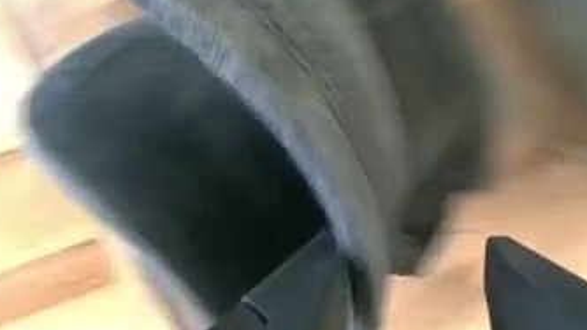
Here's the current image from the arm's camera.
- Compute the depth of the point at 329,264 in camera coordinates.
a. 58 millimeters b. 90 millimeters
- b
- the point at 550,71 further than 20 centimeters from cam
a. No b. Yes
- b
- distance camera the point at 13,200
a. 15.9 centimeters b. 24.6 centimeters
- b
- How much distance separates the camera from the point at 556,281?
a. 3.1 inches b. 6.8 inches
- a
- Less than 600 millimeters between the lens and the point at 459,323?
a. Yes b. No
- a
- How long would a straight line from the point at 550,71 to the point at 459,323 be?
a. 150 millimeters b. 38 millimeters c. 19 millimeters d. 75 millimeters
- a
